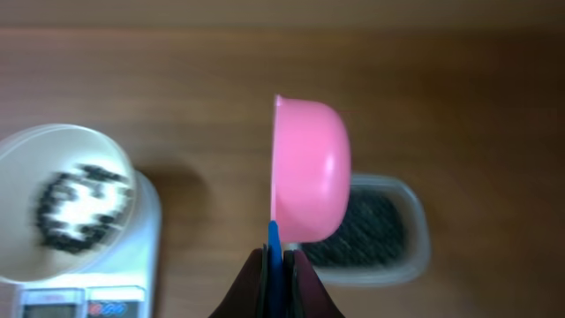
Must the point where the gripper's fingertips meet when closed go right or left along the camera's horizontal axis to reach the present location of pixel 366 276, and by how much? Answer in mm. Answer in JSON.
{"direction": "right", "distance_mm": 97}

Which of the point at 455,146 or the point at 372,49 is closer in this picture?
the point at 455,146

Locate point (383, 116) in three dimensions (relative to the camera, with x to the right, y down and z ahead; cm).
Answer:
(16.8, -6.9, 46.2)

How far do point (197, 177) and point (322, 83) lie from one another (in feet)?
0.828

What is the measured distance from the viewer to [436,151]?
44.6 centimetres

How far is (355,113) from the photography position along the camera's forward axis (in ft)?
1.514

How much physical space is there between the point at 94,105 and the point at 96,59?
0.087 metres

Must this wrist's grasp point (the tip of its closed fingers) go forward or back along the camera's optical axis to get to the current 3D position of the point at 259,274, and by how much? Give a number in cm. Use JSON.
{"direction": "back", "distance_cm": 2.2}

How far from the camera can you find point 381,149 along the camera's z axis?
44.3cm

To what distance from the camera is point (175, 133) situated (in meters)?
0.438

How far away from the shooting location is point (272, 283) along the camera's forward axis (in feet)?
0.256

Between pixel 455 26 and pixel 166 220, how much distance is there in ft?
1.927

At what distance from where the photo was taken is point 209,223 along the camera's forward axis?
0.397 metres

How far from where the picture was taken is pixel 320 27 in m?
0.509

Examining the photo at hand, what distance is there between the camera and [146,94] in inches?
18.01

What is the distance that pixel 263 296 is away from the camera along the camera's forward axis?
0.069 metres

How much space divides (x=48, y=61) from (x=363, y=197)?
545 millimetres

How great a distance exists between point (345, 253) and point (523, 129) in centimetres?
37.7

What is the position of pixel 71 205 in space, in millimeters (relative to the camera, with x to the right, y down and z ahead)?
(-260, 59, 356)

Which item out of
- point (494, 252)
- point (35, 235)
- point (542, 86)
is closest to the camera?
point (35, 235)

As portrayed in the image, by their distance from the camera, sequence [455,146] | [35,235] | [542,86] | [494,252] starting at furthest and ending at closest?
[542,86] → [455,146] → [494,252] → [35,235]

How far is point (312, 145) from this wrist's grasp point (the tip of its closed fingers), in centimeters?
4.8

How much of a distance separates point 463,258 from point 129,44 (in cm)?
61.9

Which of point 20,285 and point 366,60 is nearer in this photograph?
point 20,285

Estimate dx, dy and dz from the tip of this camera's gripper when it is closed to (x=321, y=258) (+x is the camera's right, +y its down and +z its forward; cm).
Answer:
(5.1, 8.4, 24.6)

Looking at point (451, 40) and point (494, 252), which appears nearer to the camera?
point (494, 252)

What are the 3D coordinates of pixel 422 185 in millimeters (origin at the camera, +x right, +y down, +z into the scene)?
(214, 41, 427)
